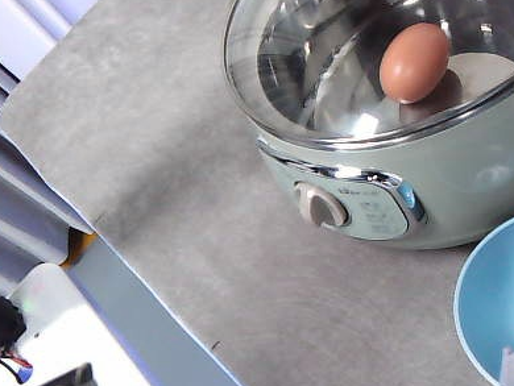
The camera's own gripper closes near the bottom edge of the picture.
**In the gripper's frame of reference, is the brown egg up or down from the jaws' axis, and how much?**
0.055 meters up

**In this wrist-cam shot, is the brown egg on the left or the right side of the fingers?**
right

**how far should the hand go to the side and up or down to be in front of the lid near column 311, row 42**
0.004 meters right, 0.066 meters up

**Along the approach direction, how far must the gripper still advance to reach the lid?**
about 0.366 meters

**need to line the fingers up with the steamer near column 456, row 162, which way, left or right?**
right

**how far in front of the tool tip is the steamer, along the approach**
about 0.201 meters

**Along the gripper's pointing direction, how far is the fingertip plane from the brown egg?**
about 0.302 meters

**Vertically, in the gripper's view, how far is the steamer from the jaws' center line?**
0.008 meters up

